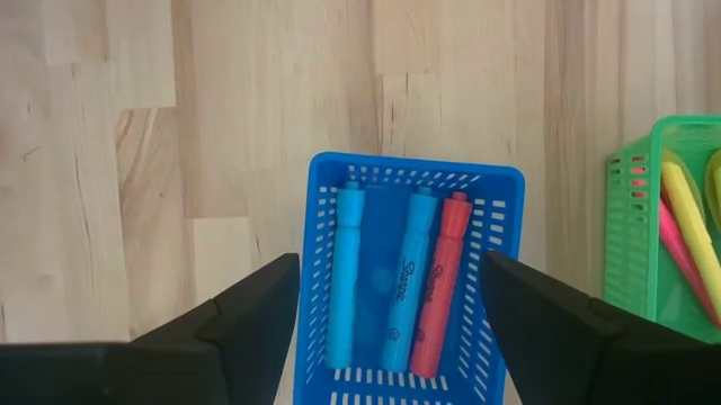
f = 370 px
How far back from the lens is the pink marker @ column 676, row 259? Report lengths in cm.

23.6 centimeters

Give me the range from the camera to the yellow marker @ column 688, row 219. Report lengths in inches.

8.8 inches

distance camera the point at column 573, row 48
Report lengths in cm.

24.1 centimeters

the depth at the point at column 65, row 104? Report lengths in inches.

10.1 inches

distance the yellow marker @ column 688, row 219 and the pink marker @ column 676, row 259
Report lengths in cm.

2.9 centimeters

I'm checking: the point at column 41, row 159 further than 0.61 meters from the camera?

no

